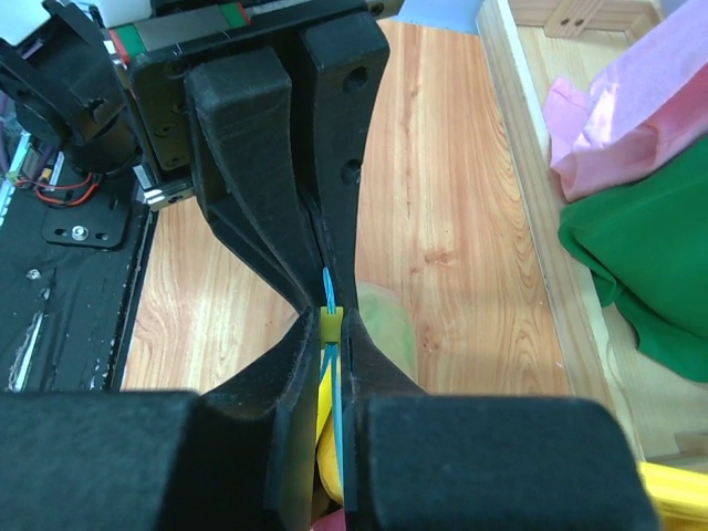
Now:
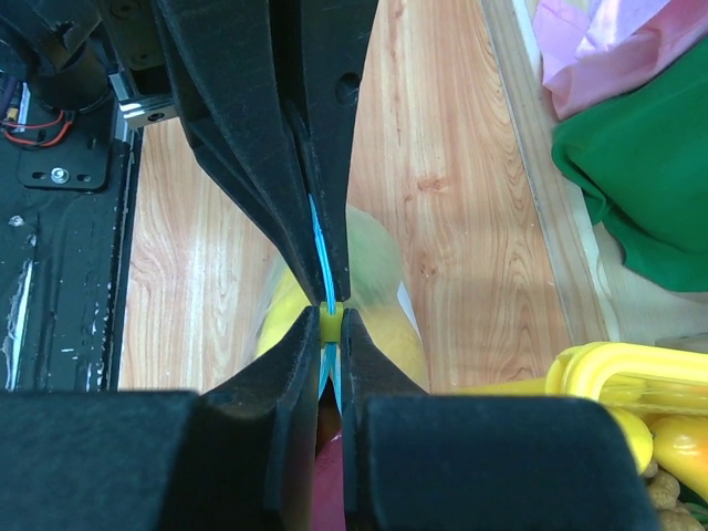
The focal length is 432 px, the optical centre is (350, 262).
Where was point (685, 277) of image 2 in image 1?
[705, 366]
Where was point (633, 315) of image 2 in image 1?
[649, 404]
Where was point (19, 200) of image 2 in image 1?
[39, 255]
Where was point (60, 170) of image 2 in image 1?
[80, 228]
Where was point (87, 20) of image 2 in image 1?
[120, 98]
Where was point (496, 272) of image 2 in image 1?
[502, 350]
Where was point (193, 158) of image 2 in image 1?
[207, 227]
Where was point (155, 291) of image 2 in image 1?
[156, 350]
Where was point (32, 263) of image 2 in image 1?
[42, 316]
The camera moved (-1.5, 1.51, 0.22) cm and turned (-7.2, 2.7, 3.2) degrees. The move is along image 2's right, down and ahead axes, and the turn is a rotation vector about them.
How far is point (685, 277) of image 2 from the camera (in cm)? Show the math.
Match in image 1: (705, 366)
Lens distortion: small
Without the rotation = (705, 366) rotated by (7.2, -2.7, -3.2) degrees = (669, 289)
Shift in x = 669 - 685 = -16 px
Pixels from centre = 669 - 350 = 319 px
Depth = (focal length × move right - pixels from centre × move ahead) / shift = (432 × (-1.5) - 319 × 0.22) / (-16) = (-648 - 70.18) / (-16) = -718.18 / (-16) = 44.9 cm
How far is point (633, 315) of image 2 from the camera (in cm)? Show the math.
Match in image 1: (649, 404)
Lens distortion: small
Without the rotation = (649, 404) rotated by (7.2, -2.7, -3.2) degrees = (617, 328)
Shift in x = 617 - 633 = -16 px
Pixels from centre = 617 - 350 = 267 px
Depth = (focal length × move right - pixels from centre × move ahead) / shift = (432 × (-1.5) - 267 × 0.22) / (-16) = (-648 - 58.74) / (-16) = -706.74 / (-16) = 44.2 cm
